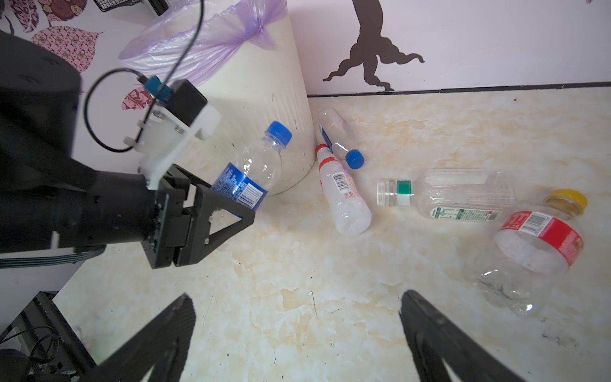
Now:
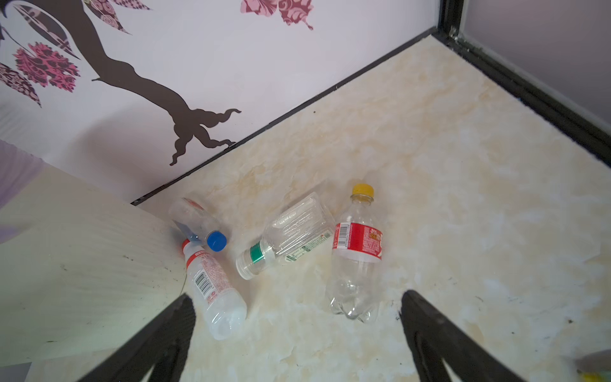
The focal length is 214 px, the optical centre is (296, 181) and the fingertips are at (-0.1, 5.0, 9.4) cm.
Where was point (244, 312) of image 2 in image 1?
[365, 227]
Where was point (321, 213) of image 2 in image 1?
[502, 191]
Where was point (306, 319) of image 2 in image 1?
[424, 271]
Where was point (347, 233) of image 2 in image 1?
[543, 224]
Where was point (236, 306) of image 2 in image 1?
[365, 217]
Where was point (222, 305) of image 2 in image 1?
[358, 207]
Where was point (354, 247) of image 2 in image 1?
[549, 241]
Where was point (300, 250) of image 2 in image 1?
[455, 211]
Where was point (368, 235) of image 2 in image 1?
[571, 240]
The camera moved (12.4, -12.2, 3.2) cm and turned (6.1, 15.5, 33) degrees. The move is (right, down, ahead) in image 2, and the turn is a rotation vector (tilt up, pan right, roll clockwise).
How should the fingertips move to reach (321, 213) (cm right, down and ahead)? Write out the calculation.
Match in image 1: (502, 191)
Lens distortion: small
With the camera's turn undone = (502, 191) rotated by (-6.1, -15.5, -33) degrees = (397, 131)
Disparity in y = 131 - 213 = -82 px
Pixels from centre = 131 - 181 = -50 px
Depth = (focal length × move down - pixels from centre × move ahead) / disparity = (214 × (-12.2) - (-50) × 3.2) / (-82) = (-2610.8 - (-160)) / (-82) = -2450.8 / (-82) = 29.9 cm
Right of the camera ≈ 3.5 cm
Down from the camera ≈ 4.2 cm
From the fingertips = (right, down, depth) - fingertips = (3.5, 4.2, 29.9) - (-0.1, 5.0, 9.4) = (3.6, -0.8, 20.5) cm
Between the fingers? no
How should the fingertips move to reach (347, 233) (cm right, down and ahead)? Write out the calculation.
Match in image 1: (543, 224)
Lens distortion: small
With the camera's turn undone = (543, 224) rotated by (-6.1, -15.5, -33) degrees = (433, 137)
Disparity in y = 137 - 233 = -96 px
Pixels from centre = 137 - 181 = -44 px
Depth = (focal length × move down - pixels from centre × move ahead) / disparity = (214 × (-12.2) - (-44) × 3.2) / (-96) = (-2610.8 - (-140.8)) / (-96) = -2470 / (-96) = 25.7 cm
Right of the camera ≈ 6.1 cm
Down from the camera ≈ 5.9 cm
From the fingertips = (right, down, depth) - fingertips = (6.1, 5.9, 25.7) - (-0.1, 5.0, 9.4) = (6.2, 0.9, 16.3) cm
Between the fingers? no
